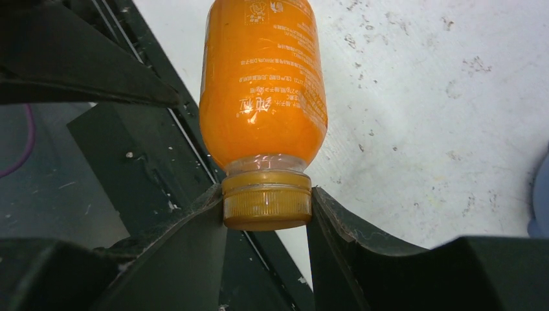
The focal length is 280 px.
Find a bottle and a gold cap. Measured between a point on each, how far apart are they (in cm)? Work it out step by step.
Bottle: at (263, 116), depth ≈ 11.0 cm
Gold cap: at (265, 194), depth ≈ 10.9 cm
Gap in the image plane ≈ 3.0 cm
Depth gap = 11.0 − 10.9 = 0.1 cm
Straight-line distance = √(gap in the image plane² + depth gap²) = √(3.0² + 0.1²) = 3.0 cm
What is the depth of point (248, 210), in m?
0.108
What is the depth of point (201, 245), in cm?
9.0
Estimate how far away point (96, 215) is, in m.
0.381
